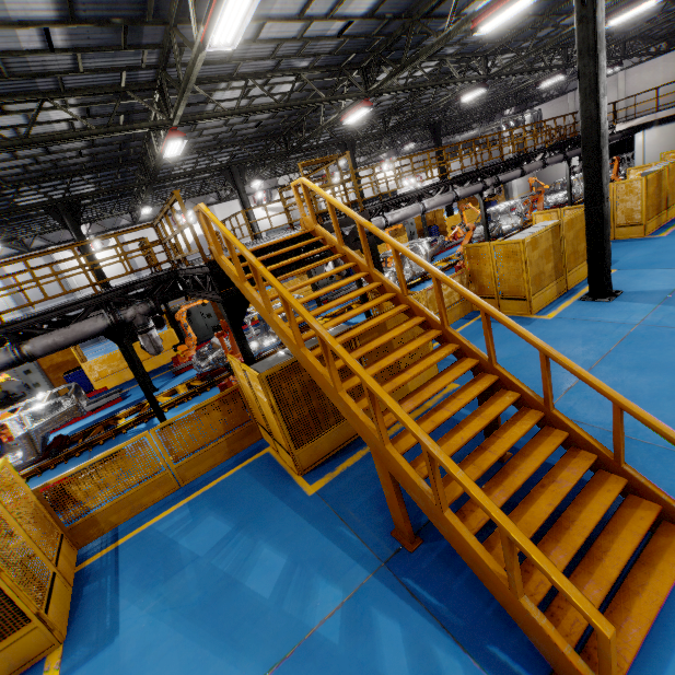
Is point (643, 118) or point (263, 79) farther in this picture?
point (643, 118)

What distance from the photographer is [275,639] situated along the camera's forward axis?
13.8 ft

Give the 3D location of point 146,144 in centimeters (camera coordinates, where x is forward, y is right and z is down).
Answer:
(1423, -774, -779)

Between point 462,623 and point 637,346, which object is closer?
point 462,623

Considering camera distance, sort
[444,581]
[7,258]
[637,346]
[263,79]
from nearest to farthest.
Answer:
[444,581] → [637,346] → [263,79] → [7,258]

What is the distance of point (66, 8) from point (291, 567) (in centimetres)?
1044

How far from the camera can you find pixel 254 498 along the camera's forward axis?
21.5ft

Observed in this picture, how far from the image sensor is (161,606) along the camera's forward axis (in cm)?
505

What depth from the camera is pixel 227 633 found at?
442 cm

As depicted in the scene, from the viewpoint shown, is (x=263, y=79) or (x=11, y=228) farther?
(x=11, y=228)

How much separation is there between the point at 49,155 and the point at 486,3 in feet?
49.6

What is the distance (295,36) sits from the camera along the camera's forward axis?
1003 cm

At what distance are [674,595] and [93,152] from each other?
1944cm

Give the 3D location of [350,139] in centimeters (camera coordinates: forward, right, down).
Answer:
(2205, 84, -1245)

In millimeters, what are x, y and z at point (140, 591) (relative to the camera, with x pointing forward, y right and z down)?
(5392, -3024, 3904)

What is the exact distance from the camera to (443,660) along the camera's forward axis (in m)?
3.54

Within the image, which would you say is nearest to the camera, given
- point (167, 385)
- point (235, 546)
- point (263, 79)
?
point (235, 546)

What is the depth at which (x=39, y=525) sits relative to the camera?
5920 mm

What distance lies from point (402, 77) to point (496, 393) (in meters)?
17.6

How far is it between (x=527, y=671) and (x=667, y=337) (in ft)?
23.9

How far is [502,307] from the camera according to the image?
1091cm

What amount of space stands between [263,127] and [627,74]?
3258cm

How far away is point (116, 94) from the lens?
33.2ft
